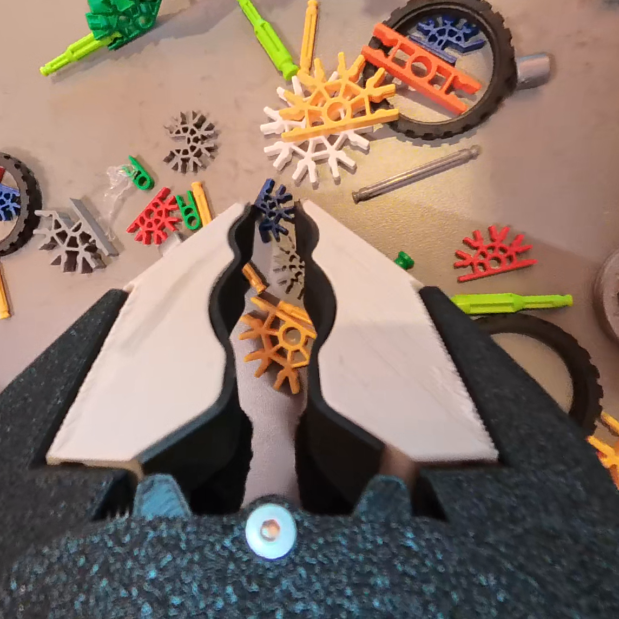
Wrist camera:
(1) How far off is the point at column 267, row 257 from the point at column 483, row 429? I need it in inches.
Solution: Roughly 3.9 inches in a straight line.
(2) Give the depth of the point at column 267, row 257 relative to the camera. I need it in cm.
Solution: Estimated at 15.4 centimetres.
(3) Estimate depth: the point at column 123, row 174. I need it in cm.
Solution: That's 15.4 centimetres.
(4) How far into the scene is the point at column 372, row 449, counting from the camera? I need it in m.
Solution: Somewhere near 0.069 metres.
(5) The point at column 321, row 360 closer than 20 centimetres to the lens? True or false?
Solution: True
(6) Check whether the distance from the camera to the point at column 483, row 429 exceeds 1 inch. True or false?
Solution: True
